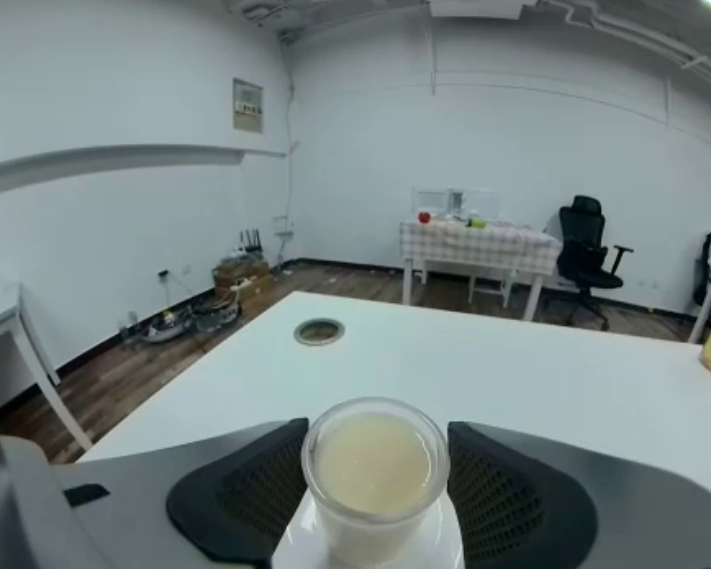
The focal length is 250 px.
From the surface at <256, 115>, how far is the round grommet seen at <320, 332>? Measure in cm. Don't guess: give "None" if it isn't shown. 276 centimeters
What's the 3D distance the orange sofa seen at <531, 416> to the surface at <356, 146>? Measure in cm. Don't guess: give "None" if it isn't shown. None
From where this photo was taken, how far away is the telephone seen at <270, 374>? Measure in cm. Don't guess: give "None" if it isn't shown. None
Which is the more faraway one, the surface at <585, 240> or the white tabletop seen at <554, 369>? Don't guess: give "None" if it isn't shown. the surface at <585, 240>
